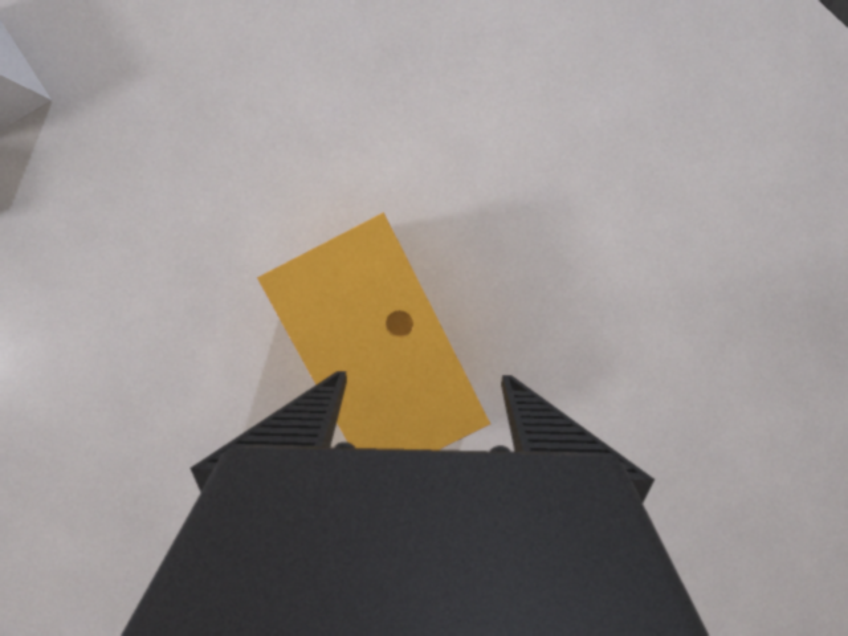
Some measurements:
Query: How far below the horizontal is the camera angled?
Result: ~84°
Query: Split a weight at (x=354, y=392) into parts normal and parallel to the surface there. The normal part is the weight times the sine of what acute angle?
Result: ~90°
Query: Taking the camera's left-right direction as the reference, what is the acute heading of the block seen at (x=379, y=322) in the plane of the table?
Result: ~63°
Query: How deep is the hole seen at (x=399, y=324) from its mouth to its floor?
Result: ~0.6 centimeters
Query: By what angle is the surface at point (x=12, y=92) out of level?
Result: ~90°
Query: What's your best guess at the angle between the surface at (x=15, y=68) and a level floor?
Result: ~90°
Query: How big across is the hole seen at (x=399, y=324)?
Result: ~1.2 centimeters
